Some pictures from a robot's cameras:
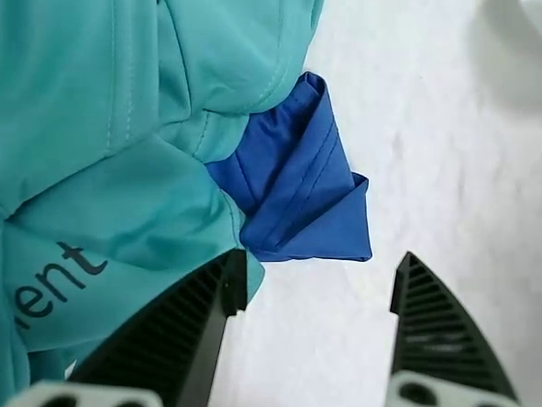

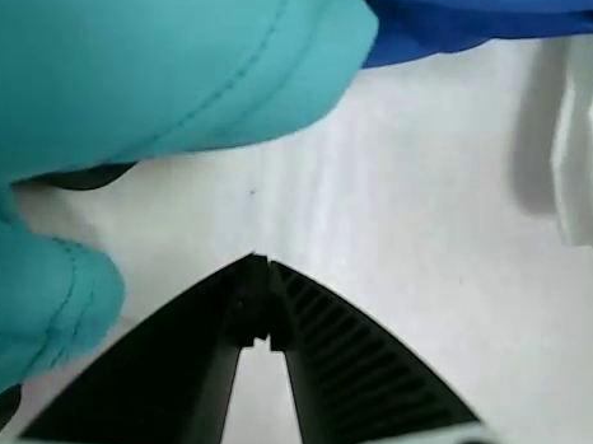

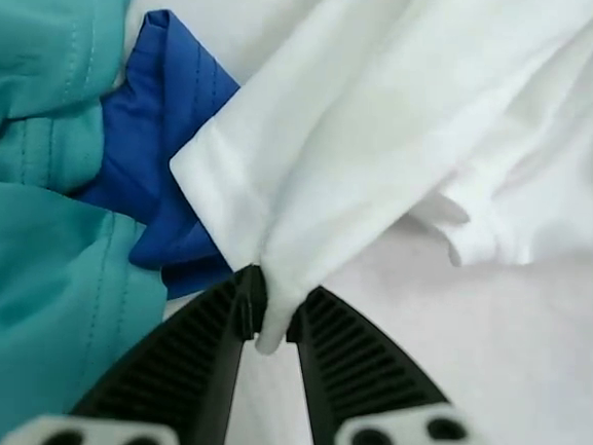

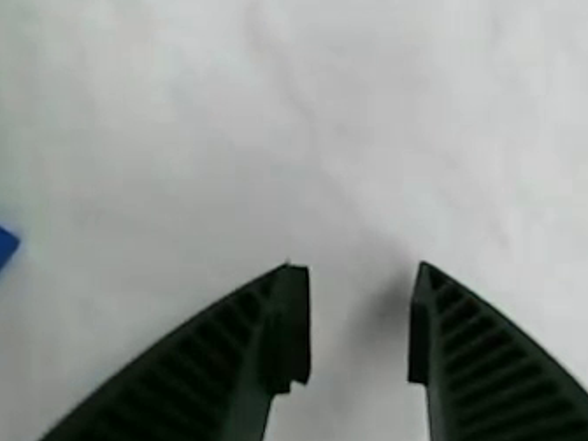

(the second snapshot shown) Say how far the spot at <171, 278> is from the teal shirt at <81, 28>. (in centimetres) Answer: 10.7 cm
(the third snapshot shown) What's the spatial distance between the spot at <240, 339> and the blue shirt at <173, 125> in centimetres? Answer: 7.5 cm
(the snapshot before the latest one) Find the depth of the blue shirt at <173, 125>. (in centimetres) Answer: 15.1 cm
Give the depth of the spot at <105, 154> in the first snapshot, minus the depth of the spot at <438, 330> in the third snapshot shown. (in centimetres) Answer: -4.0 cm
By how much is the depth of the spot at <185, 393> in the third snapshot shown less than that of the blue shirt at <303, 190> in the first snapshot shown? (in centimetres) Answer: 10.6 cm
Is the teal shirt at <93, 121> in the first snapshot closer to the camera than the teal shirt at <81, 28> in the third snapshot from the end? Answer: No
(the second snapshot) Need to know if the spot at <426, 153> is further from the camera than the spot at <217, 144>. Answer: Yes
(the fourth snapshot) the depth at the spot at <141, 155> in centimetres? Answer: 15.4 cm
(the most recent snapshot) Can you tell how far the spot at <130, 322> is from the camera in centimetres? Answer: 16.0 cm
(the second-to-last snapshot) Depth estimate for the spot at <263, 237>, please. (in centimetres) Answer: 13.7 cm
